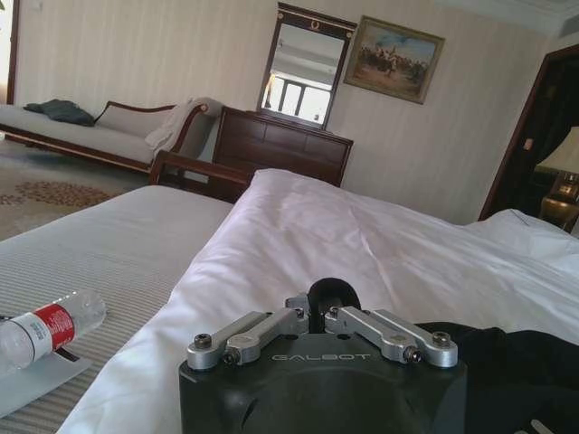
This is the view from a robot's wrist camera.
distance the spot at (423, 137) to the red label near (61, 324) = 141 inches
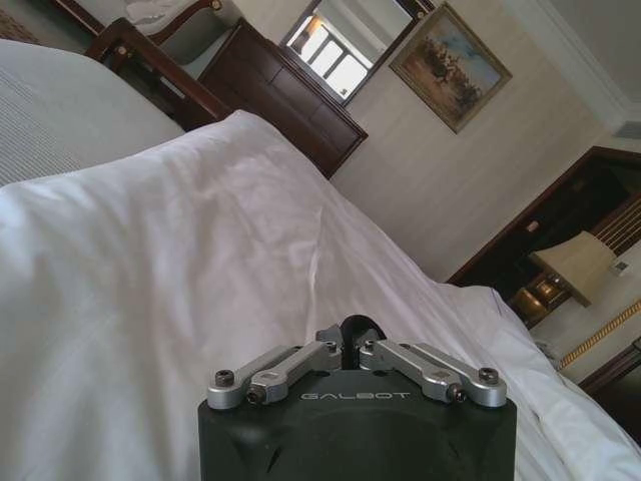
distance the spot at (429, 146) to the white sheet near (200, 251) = 126 inches
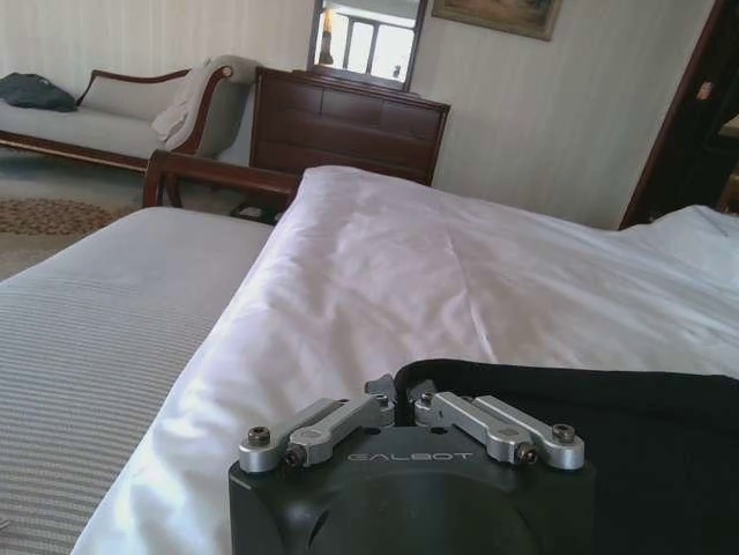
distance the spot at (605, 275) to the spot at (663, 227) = 25 inches
